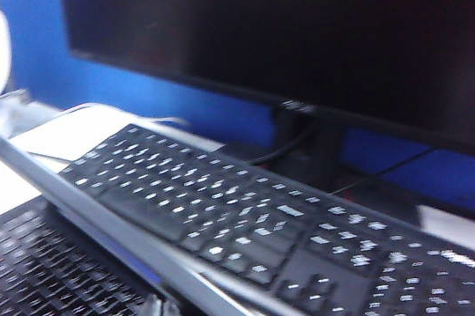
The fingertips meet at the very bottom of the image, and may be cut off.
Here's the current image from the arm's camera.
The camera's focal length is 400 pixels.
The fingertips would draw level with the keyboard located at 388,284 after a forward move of 16.6 cm.
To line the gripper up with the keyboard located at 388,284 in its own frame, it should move 16.4 cm to the right and 19.3 cm down.
